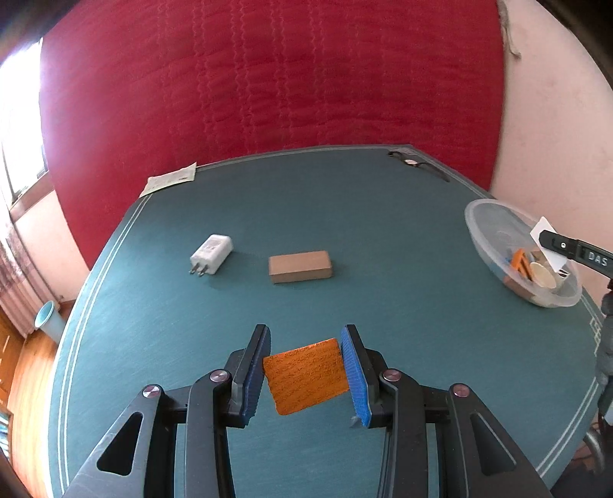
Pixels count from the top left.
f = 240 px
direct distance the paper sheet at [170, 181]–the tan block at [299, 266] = 0.443 m.
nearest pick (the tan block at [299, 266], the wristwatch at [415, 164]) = The tan block.
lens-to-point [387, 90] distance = 0.499 m.
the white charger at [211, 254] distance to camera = 0.234 m.
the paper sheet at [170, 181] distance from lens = 0.460 m.
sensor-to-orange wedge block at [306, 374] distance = 0.103 m.
